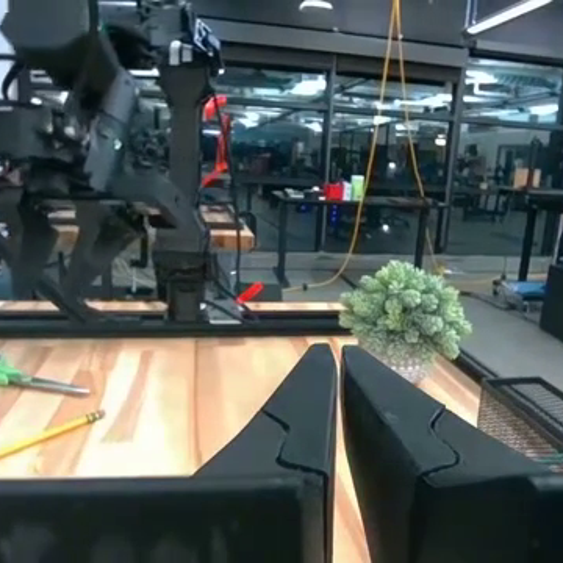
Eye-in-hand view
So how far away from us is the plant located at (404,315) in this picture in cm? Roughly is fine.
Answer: 57
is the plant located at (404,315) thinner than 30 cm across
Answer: yes
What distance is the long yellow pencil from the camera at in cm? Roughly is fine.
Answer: 49
